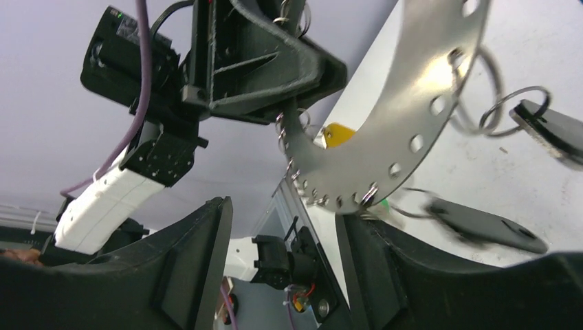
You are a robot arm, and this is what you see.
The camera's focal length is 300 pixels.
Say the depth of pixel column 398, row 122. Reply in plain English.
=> From the lens, pixel column 398, row 122 is about 9 centimetres away.
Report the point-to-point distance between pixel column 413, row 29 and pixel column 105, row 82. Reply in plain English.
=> The distance separating pixel column 413, row 29 and pixel column 105, row 82 is roughly 25 centimetres.
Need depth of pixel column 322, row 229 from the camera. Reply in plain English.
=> The distance from the camera to pixel column 322, row 229 comes out to 64 centimetres.
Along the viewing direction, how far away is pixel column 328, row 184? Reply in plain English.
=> By my estimate, pixel column 328, row 184 is 13 centimetres from the camera.
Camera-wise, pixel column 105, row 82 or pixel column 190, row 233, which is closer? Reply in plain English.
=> From the camera's viewpoint, the closer of pixel column 105, row 82 and pixel column 190, row 233 is pixel column 190, row 233.
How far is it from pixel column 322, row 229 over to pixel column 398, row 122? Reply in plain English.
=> As the crow flies, pixel column 322, row 229 to pixel column 398, row 122 is 57 centimetres.
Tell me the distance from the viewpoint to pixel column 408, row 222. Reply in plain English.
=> Looking through the camera, pixel column 408, row 222 is about 46 centimetres away.
